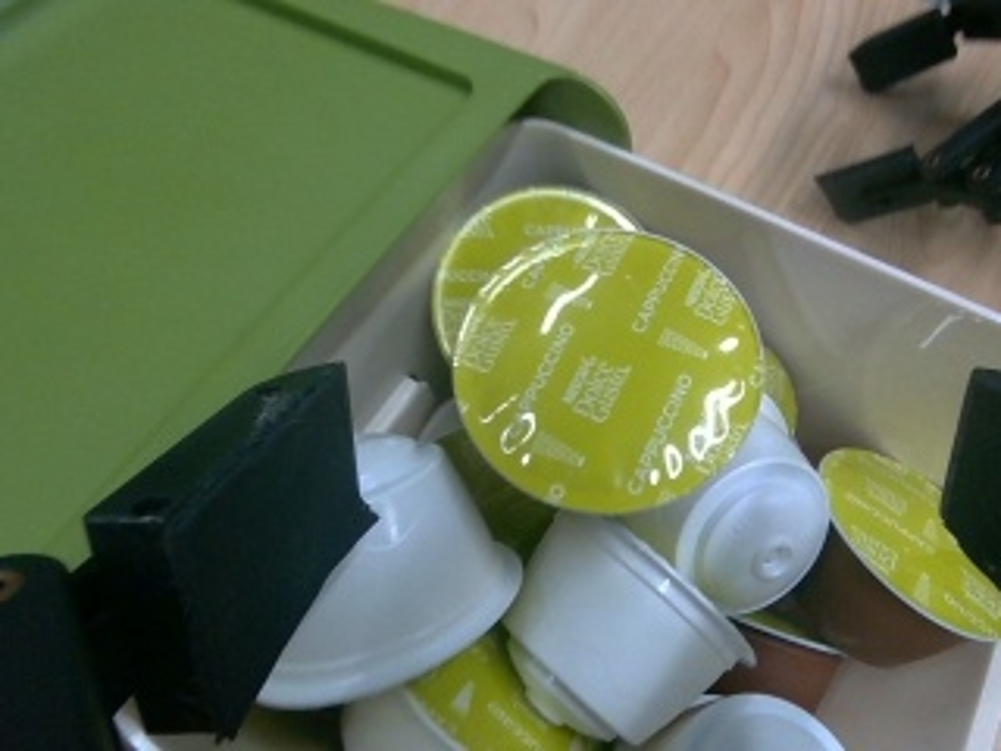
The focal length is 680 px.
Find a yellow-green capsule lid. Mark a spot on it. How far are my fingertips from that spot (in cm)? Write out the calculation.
Where the fingertips would meet: at (646, 421), depth ≈ 11.4 cm
Yellow-green capsule lid: at (889, 524), depth ≈ 15.2 cm
Forward = object depth − fingertip depth = 15.2 − 11.4 = 3.8 cm
Right of the fingertips ≈ 5.8 cm
Down from the fingertips ≈ 2.6 cm
Distance = √(forward² + right² + down²) = √(3.8² + 5.8² + 2.6²) = 7.4 cm
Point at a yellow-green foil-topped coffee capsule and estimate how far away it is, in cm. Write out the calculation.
Location: (608, 352)
Edges: (455, 372), (761, 372)
Span in the image = 761 − 455 = 306 px
Actual span ≈ 5.2 cm
Depth = focal length × actual span / span in the image = 680 × 5.2 / 306 = 11.6 cm
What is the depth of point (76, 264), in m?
0.121
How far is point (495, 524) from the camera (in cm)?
13.9
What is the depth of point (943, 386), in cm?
14.7
